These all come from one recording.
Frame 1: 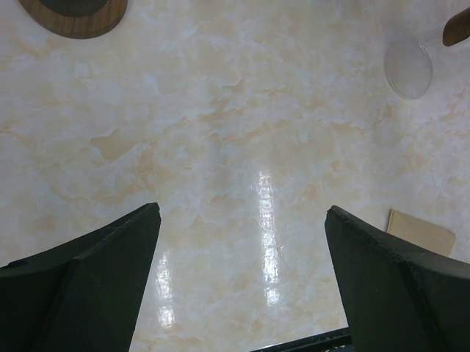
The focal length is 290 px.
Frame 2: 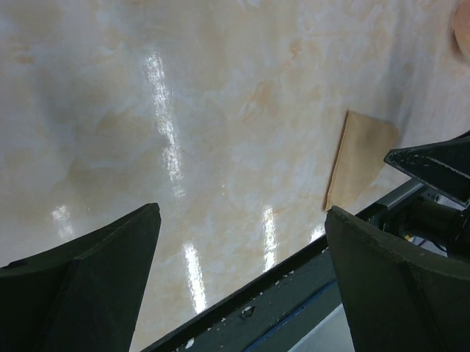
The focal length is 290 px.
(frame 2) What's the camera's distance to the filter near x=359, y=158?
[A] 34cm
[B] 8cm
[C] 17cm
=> A
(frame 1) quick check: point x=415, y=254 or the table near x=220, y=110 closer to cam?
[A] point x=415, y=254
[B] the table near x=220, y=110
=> A
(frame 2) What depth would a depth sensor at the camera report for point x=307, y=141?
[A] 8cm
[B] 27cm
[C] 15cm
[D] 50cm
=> B
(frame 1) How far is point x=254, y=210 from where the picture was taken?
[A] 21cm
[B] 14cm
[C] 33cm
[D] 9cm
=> C
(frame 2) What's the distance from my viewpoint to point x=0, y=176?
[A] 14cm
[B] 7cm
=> A
